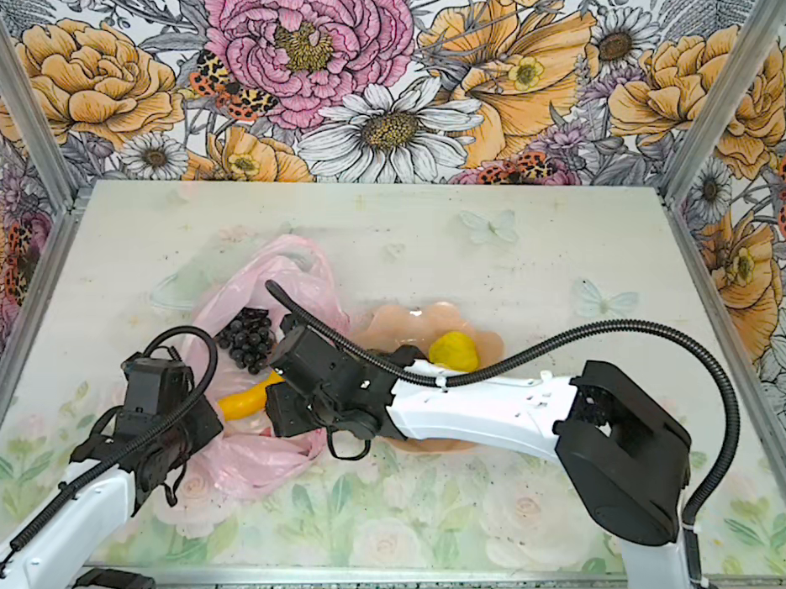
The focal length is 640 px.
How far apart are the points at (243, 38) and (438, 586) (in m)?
0.853
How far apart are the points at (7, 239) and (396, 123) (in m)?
0.703
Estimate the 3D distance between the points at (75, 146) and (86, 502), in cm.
81.8
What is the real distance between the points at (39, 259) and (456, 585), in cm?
90.3
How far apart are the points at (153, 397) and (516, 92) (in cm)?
79.1
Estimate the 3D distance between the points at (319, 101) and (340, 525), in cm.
68.5
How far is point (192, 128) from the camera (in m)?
1.169
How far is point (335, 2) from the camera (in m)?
0.986
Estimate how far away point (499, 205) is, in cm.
124.0
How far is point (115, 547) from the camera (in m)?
0.828
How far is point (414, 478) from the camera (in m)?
0.886
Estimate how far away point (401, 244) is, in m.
1.157
